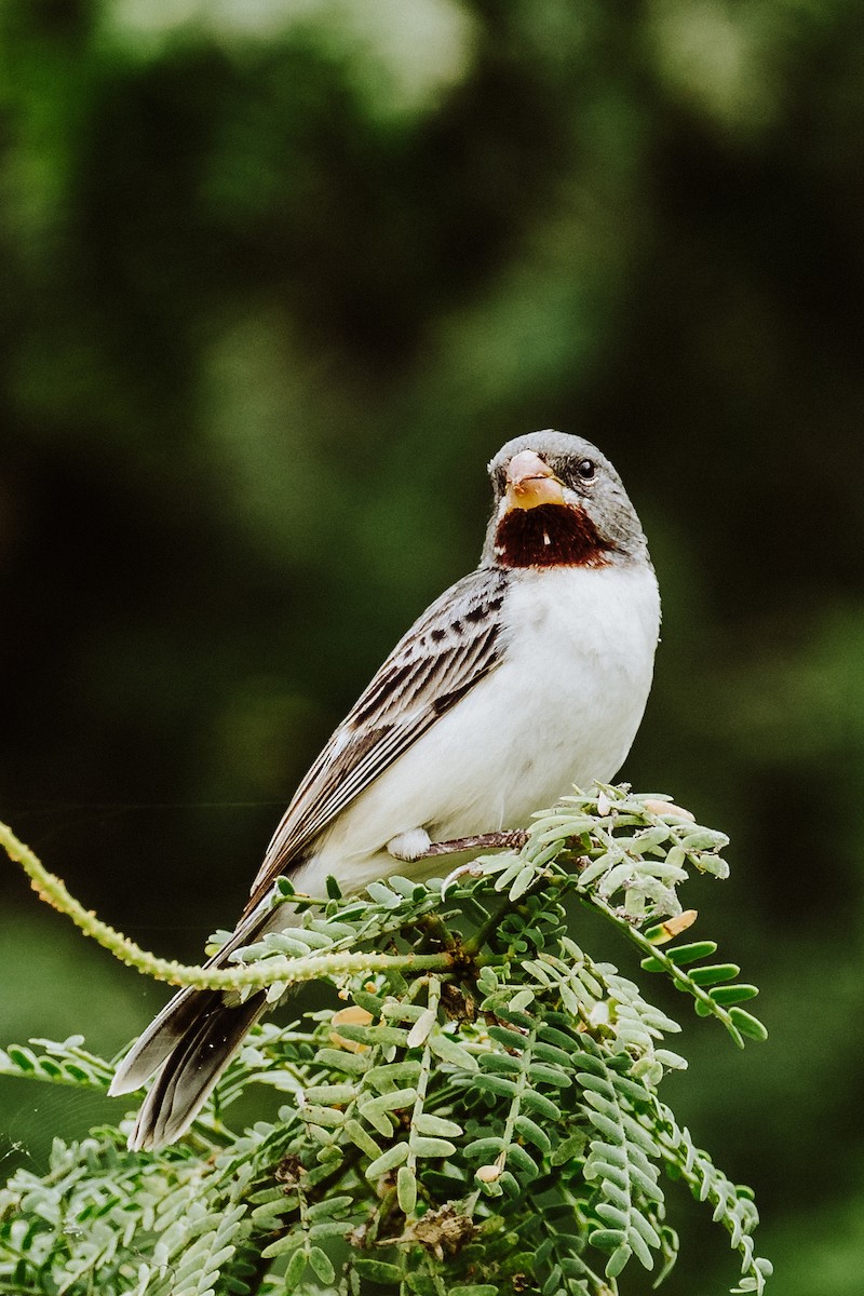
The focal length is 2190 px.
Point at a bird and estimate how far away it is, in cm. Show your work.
Pixel: (450, 730)
Edges: (130, 1145), (632, 507)
Apparent span = √((632 - 130)² + (1145 - 507)²) = 812 px
Actual span ≈ 10.2 cm
Depth = focal length · actual span / apparent span = 2190 · 10.2 / 812 = 27.5 cm
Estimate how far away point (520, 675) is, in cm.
27.2
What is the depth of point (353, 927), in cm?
20.3
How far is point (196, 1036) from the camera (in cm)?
24.0
